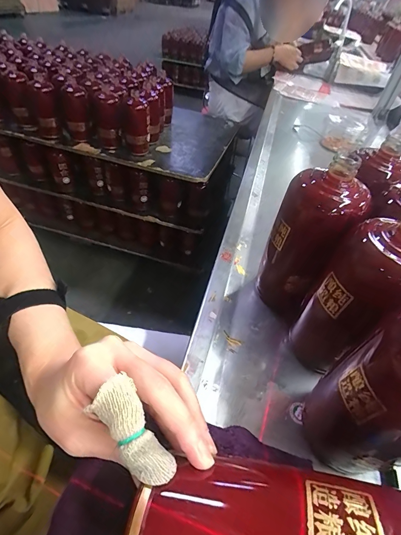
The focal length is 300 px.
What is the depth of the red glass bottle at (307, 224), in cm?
34.3
